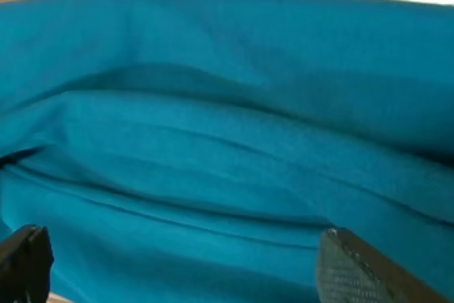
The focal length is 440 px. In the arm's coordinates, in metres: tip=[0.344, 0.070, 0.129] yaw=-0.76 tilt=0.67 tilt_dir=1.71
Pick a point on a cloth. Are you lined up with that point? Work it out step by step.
Cloth: pixel (184, 125)
Where the gripper would land if lowered straight down: (324, 161)
Offset right in the image ≈ -0.073 m
Offset up in the image ≈ 0.012 m
Image right, in the arm's axes = (cos(yaw), sin(yaw)) = (cos(-0.76), sin(-0.76)) = (0.725, -0.689)
Image up, in the arm's axes = (-sin(yaw), cos(yaw)) = (0.689, 0.725)
Move = offset right × image right + offset up × image up = -0.073 × (0.725, -0.689) + 0.012 × (0.689, 0.725) = (-0.045, 0.059) m
Goal = tip + move = (0.344, 0.070) + (-0.045, 0.059) = (0.299, 0.129) m
Length of the move = √((-0.045)² + 0.059²) = 0.074 m
Lined up (within 0.02 m)? 0.074 ≥ 0.02, so no
